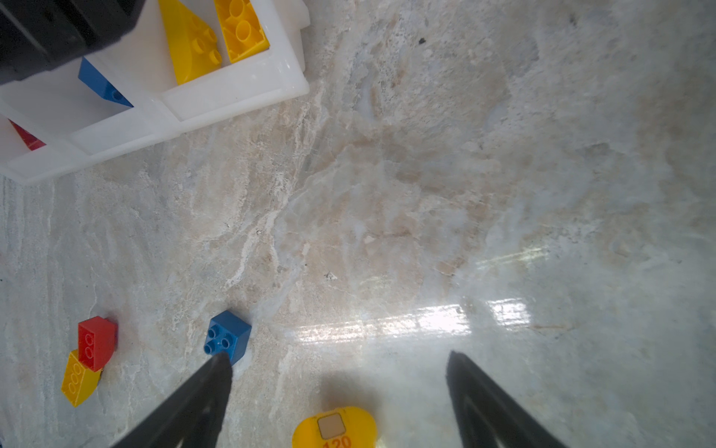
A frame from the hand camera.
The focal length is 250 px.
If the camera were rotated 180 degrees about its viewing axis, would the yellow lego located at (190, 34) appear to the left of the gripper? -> no
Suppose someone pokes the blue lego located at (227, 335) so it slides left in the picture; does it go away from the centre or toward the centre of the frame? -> away from the centre
